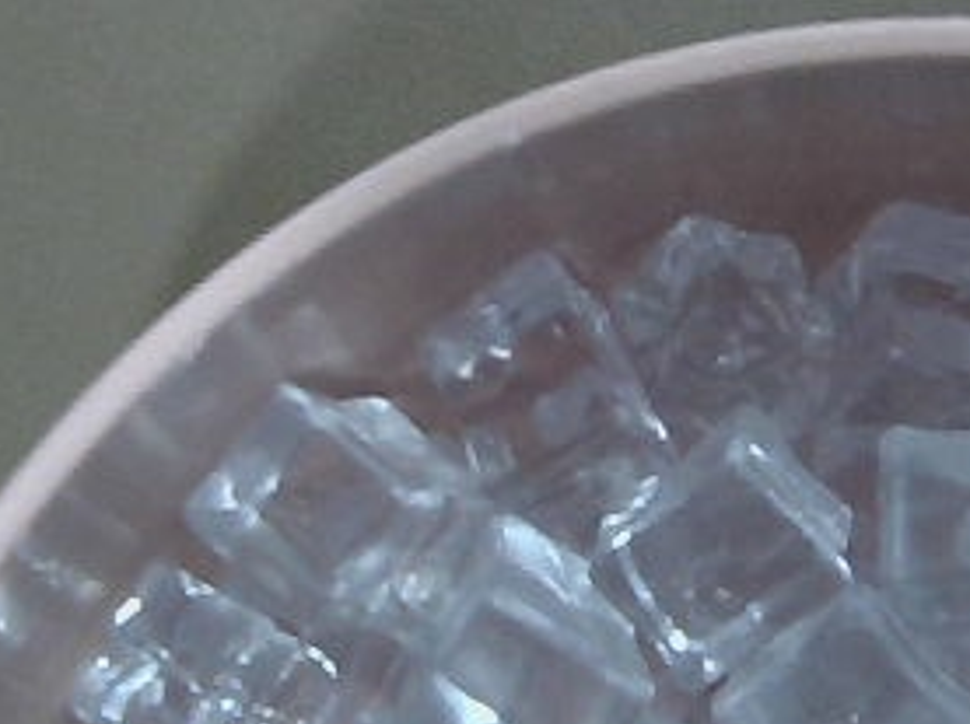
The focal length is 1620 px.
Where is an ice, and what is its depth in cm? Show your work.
Position in the image: (726, 554)
Edges: (631, 616), (815, 482)
Span in the image = sqrt((815 - 631)**2 + (616 - 482)**2) = 228 px
Real span ~ 2.7 cm
Distance from the camera = focal length * real span / span in the image = 1620 * 2.7 / 228 = 19.2 cm
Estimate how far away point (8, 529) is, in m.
0.133
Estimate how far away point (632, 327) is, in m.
0.195
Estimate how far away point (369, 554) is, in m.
0.184
